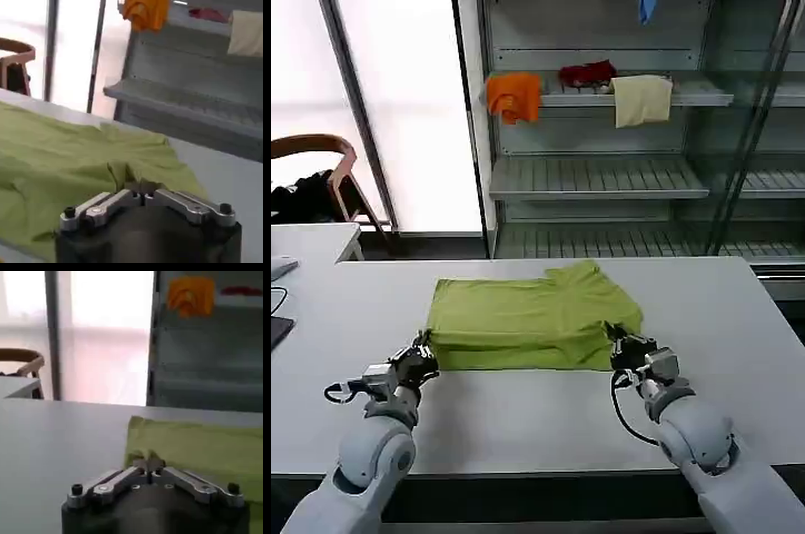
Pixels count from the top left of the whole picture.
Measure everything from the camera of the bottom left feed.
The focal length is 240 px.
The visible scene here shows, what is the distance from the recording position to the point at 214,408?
142.5 cm

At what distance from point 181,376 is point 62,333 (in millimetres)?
944

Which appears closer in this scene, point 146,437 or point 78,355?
point 146,437

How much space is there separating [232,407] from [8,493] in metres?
1.376

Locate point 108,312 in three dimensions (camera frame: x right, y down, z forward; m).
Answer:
(-0.153, -0.593, 1.567)

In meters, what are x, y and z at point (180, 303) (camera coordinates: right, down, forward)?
(0.197, -0.398, 0.949)

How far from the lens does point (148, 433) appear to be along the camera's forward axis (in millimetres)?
412

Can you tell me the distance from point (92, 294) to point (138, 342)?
1.403 feet

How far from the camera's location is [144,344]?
1588 millimetres

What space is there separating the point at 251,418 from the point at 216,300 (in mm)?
653

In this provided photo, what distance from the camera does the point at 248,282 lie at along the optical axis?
50.01 inches

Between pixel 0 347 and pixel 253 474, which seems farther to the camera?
pixel 0 347

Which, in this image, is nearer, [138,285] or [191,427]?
[191,427]

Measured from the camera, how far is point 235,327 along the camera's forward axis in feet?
4.312

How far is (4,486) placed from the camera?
273 mm

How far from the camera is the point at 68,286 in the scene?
1550mm

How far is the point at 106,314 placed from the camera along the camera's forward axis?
5.150 ft
